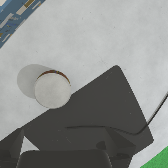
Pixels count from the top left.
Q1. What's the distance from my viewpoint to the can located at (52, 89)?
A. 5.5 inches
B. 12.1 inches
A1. B.

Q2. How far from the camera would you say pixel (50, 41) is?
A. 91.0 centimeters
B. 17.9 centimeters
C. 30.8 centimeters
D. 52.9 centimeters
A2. C.

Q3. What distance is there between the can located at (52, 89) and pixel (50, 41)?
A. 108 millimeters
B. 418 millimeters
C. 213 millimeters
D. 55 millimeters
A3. A.

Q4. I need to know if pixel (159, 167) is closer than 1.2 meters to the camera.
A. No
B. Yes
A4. A.

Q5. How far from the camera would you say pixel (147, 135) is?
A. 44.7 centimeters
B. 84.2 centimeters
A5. A.

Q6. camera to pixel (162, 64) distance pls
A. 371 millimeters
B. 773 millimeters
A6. A.

